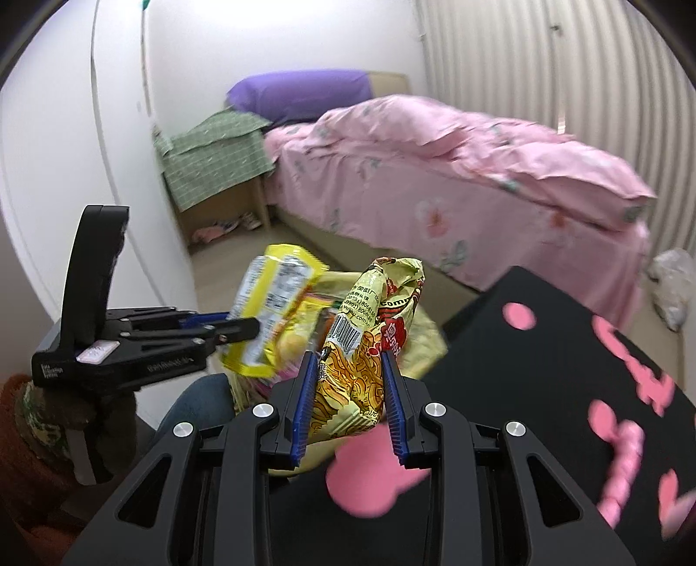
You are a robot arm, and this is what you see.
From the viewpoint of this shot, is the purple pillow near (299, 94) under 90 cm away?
no
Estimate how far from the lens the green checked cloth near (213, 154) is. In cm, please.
122.7 cm
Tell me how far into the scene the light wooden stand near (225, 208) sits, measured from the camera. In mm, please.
1715 mm
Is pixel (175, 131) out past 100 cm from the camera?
yes
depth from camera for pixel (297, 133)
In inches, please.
51.1 in
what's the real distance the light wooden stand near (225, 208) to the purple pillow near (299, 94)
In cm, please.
97.5 cm
